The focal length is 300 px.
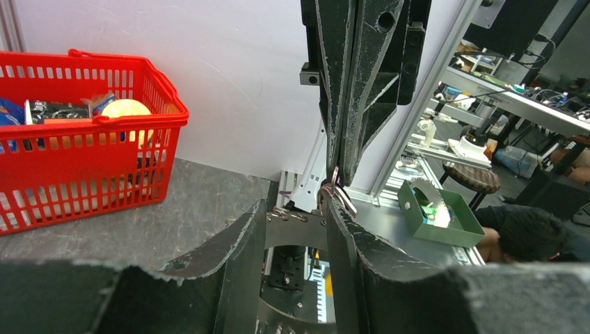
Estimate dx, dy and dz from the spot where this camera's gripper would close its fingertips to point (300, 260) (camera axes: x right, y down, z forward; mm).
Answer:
(3, 183, 501)

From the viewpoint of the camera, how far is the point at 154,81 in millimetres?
686

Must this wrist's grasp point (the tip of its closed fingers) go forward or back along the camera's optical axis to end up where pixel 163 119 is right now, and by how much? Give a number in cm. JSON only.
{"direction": "forward", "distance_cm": 39.1}

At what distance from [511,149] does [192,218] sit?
414.2 centimetres

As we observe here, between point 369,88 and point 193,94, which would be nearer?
point 369,88

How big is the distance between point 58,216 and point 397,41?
2.205 feet

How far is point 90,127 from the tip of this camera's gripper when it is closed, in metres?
0.470

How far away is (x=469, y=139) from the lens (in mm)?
1356

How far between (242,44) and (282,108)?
19.0 cm

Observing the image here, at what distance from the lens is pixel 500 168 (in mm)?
3606

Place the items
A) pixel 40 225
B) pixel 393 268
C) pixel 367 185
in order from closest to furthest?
pixel 393 268 → pixel 40 225 → pixel 367 185

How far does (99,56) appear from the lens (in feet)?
2.236

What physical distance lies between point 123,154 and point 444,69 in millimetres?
727

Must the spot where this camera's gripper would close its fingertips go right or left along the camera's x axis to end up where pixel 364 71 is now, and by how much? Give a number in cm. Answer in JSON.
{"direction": "right", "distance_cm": 3.3}

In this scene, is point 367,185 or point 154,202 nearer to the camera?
point 154,202

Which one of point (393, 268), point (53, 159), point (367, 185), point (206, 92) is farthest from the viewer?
point (367, 185)

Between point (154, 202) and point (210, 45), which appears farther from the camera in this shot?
point (210, 45)

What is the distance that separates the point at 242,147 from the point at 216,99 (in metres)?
0.157

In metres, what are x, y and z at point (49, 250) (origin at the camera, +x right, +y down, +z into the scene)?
(-0.447, 0.147, 0.530)

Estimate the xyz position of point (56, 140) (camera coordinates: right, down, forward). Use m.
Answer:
(-0.388, -0.043, 0.474)

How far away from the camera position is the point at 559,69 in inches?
153.78

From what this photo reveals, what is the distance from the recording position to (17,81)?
61.9 cm

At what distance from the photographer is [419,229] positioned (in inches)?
31.92

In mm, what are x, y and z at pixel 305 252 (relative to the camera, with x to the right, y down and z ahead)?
(13, 192, 681)

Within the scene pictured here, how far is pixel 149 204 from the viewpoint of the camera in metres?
0.678

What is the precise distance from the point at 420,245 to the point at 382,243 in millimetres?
801

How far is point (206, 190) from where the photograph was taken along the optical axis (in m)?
0.767
